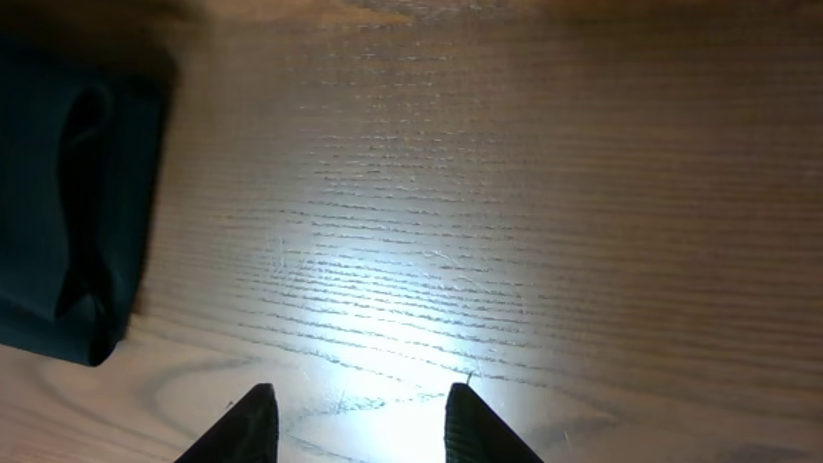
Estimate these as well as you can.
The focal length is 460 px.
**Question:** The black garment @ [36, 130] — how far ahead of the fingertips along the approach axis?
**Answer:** approx. 12.9 centimeters

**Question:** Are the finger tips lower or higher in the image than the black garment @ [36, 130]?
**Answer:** lower

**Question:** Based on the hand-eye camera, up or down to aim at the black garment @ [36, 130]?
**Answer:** up

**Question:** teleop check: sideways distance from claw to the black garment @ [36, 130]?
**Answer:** left by 14.2 centimeters

